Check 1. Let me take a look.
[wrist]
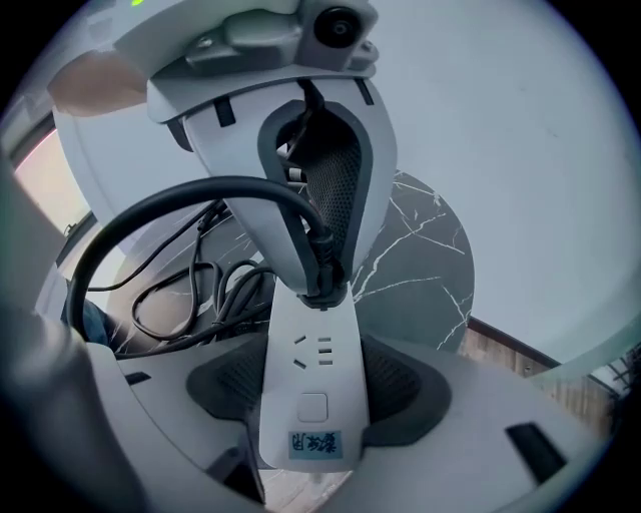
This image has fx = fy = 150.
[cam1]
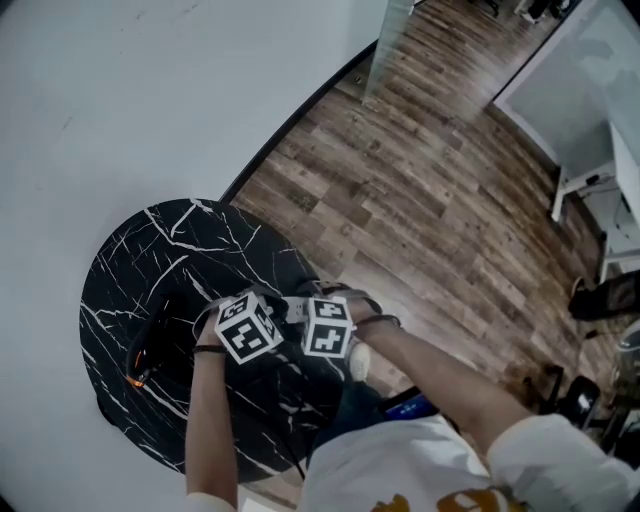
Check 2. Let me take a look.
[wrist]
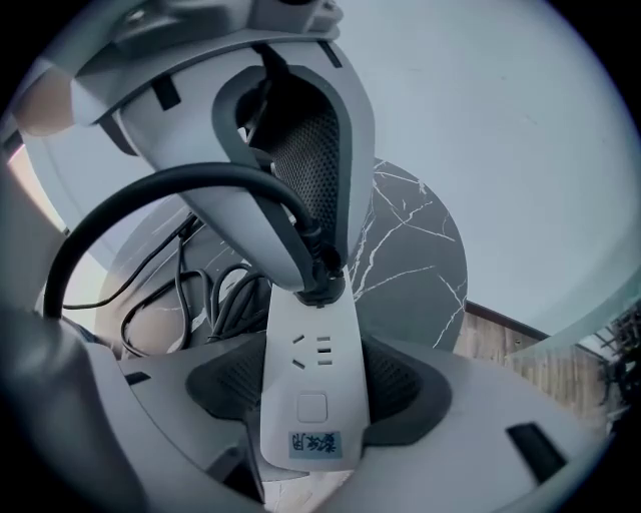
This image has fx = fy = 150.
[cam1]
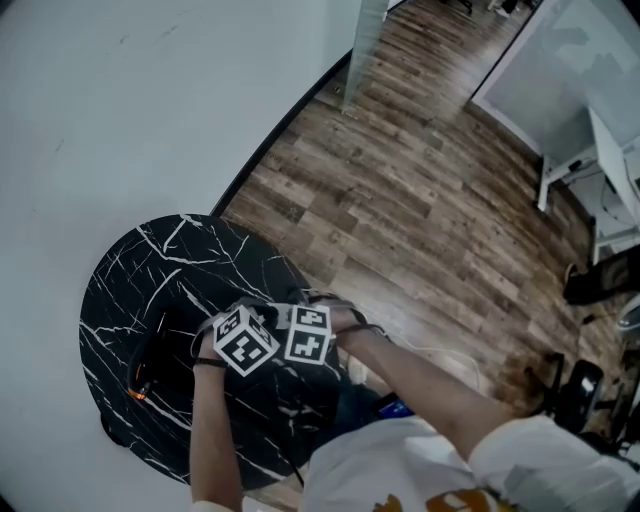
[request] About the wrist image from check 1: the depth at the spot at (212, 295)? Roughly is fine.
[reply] 13 cm
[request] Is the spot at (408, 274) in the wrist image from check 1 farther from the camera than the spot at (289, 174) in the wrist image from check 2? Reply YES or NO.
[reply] YES
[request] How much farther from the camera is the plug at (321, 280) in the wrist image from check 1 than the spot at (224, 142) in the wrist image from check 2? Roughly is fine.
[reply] 6 cm
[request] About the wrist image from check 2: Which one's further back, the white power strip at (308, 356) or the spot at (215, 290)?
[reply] the spot at (215, 290)
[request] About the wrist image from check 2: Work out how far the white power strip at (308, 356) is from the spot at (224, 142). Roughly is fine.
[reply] 9 cm
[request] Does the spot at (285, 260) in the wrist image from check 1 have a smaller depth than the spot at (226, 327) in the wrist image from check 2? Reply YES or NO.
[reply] YES
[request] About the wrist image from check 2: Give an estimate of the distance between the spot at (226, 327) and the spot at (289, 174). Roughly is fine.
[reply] 12 cm
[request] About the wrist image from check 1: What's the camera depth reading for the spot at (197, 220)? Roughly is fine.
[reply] 25 cm
